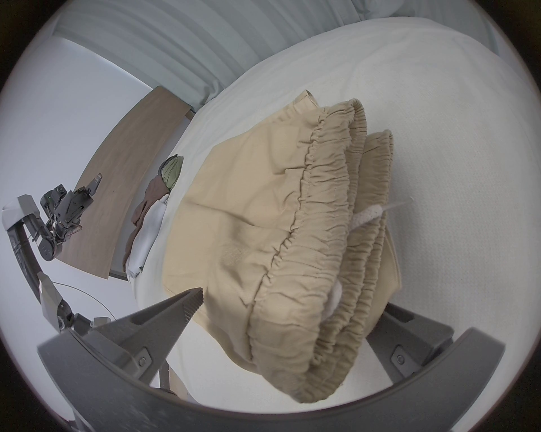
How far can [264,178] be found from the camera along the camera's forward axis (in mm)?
125

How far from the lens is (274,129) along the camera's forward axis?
13.1 centimetres

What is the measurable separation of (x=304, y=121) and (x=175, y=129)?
1330 mm

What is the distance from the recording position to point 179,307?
6.4 cm

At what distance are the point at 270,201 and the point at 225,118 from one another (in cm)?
43.2

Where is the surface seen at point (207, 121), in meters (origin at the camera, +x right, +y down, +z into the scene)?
(-0.287, -0.437, 0.566)

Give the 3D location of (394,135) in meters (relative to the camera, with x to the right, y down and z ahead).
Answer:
(0.103, -0.067, 0.088)

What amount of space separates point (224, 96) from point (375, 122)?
855 millimetres

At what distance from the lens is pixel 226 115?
396mm

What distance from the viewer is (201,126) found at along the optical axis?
1.935 feet

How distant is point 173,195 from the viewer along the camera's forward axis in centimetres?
39.8

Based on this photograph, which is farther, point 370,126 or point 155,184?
point 155,184

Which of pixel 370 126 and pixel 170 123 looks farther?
pixel 170 123

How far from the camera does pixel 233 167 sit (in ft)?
0.54

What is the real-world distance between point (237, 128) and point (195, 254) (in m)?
0.27

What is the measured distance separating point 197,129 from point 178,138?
587 millimetres

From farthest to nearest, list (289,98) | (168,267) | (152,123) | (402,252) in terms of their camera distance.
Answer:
(152,123)
(289,98)
(168,267)
(402,252)

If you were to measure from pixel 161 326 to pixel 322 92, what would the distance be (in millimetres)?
279

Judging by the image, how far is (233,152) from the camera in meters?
0.18

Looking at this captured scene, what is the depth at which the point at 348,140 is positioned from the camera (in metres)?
0.07

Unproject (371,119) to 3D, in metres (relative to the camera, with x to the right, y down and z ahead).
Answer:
(0.096, -0.091, 0.104)

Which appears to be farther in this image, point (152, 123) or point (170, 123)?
point (170, 123)

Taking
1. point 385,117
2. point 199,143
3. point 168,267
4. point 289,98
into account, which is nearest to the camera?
point 385,117
